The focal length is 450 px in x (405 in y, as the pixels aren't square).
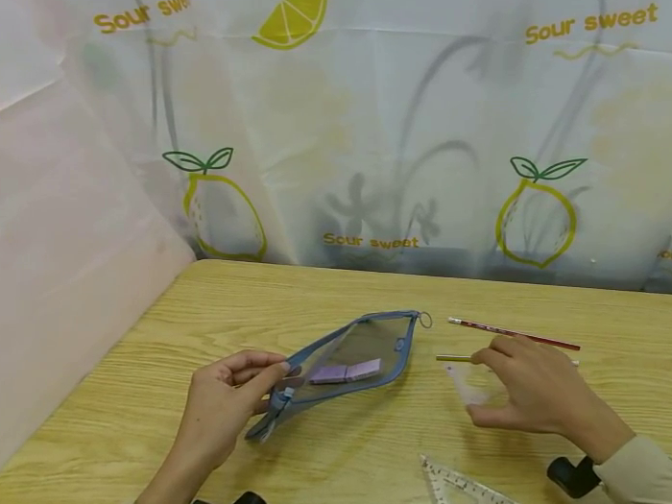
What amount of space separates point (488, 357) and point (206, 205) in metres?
0.561

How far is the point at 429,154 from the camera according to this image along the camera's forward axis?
2.196ft

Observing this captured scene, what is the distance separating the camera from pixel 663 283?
714mm

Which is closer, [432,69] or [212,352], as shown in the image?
[432,69]

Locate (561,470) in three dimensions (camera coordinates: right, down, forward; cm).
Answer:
(20.5, 22.6, 39.1)

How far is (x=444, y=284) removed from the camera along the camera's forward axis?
2.265ft

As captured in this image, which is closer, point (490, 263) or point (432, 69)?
point (432, 69)

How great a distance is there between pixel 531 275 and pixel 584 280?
3.85 inches

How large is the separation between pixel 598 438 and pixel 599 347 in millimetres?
239

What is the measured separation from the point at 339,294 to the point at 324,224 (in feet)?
0.517

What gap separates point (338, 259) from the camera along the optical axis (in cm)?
85.3

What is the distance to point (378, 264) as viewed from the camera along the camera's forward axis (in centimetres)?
83.7

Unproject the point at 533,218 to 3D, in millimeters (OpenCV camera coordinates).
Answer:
(321, -60, 694)

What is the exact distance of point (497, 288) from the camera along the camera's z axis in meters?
0.667

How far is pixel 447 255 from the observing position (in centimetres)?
78.9

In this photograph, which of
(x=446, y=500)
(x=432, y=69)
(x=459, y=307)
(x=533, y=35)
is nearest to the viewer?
(x=446, y=500)

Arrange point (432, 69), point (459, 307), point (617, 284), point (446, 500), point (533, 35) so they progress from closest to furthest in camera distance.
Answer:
point (446, 500), point (533, 35), point (432, 69), point (459, 307), point (617, 284)

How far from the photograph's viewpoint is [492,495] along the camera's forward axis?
435 millimetres

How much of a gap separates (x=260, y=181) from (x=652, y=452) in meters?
0.597

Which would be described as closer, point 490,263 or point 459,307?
point 459,307

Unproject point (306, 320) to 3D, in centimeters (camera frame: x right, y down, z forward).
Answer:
(-3.7, 10.6, 67.0)

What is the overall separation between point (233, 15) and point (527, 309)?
56.1 cm

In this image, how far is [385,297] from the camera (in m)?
0.684
